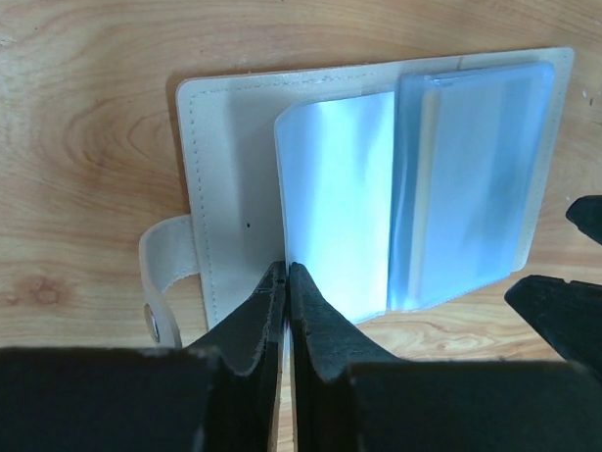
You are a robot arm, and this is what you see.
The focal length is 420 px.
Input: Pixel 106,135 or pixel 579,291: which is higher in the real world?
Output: pixel 579,291
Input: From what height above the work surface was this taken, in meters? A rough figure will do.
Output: approximately 0.13 m
